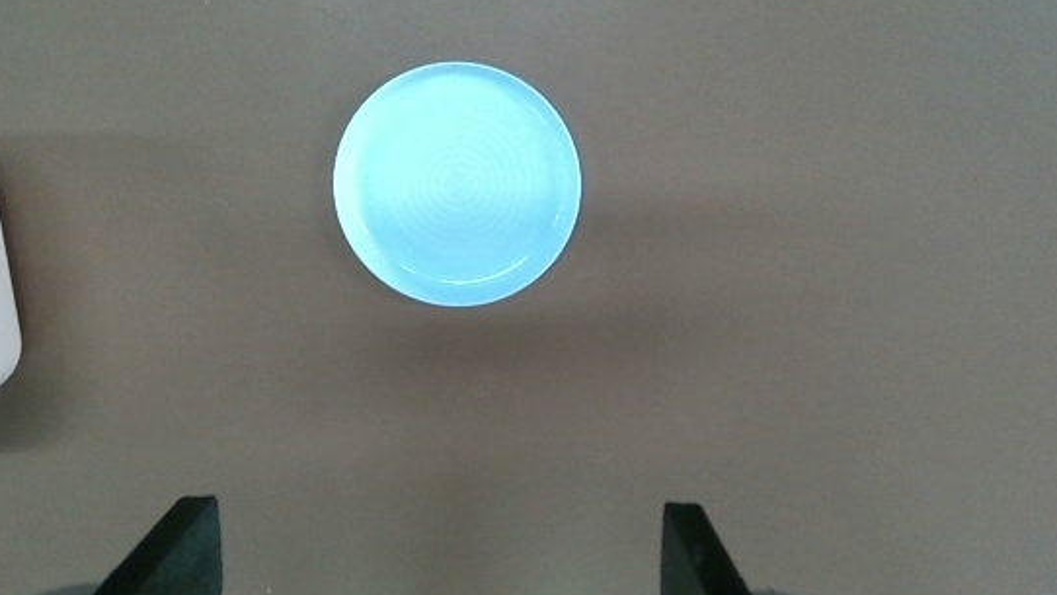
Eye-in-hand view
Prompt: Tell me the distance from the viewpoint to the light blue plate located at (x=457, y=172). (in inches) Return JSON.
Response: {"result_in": 22.7}

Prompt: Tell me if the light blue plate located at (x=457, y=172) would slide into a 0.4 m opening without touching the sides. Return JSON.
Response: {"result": true}

